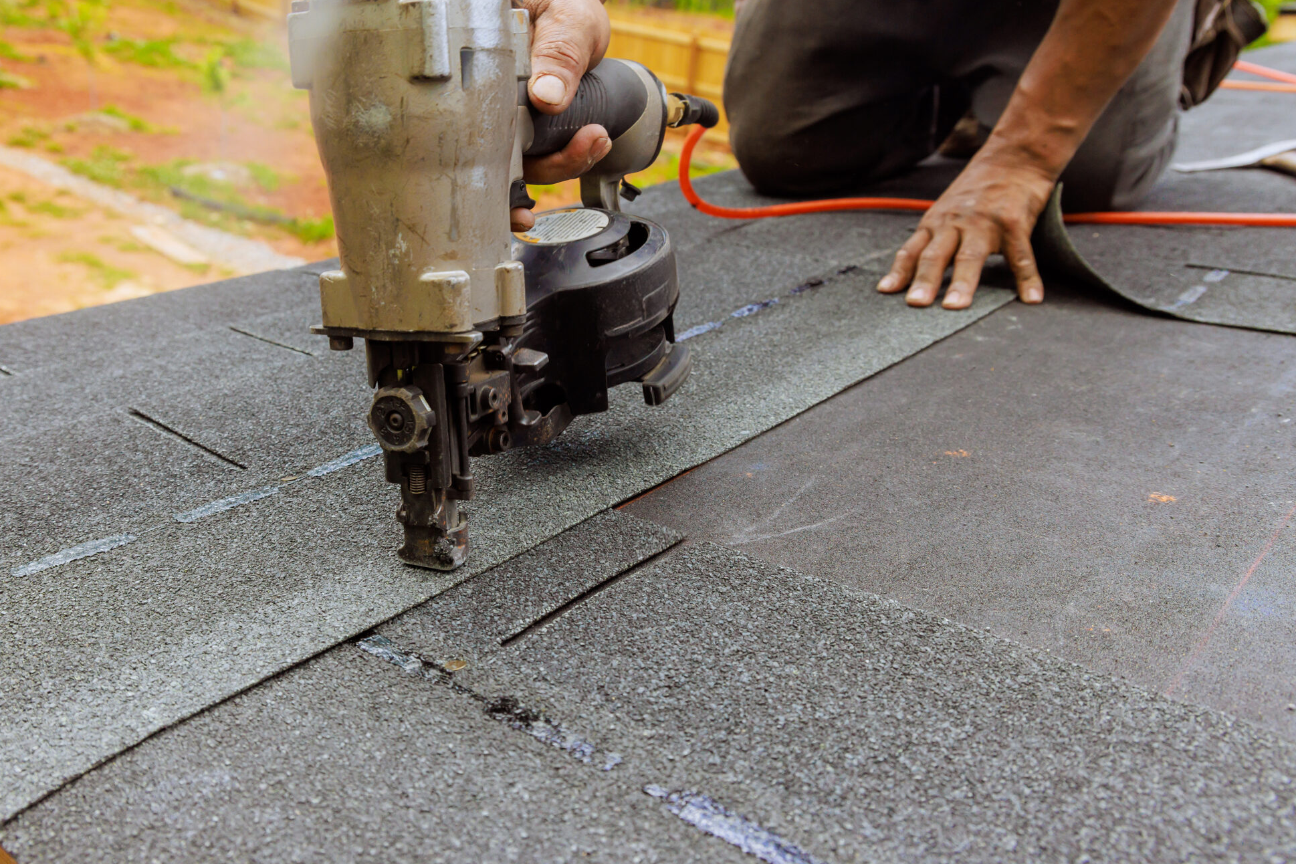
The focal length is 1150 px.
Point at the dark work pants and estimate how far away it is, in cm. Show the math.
Position in the image: (920, 43)
Endpoints: (738, 26), (1180, 70)
Span in pixels = √((1180 - 738)² + (70 - 26)²) = 444 px
Actual span ≈ 37.1 cm
Distance = focal length · actual span / span in pixels = 1150 · 37.1 / 444 = 96.1 cm
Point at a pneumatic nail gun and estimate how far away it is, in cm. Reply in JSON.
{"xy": [454, 200], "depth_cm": 45.3}
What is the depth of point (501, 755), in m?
0.41
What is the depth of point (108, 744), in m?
0.41
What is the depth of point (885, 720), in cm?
42.1
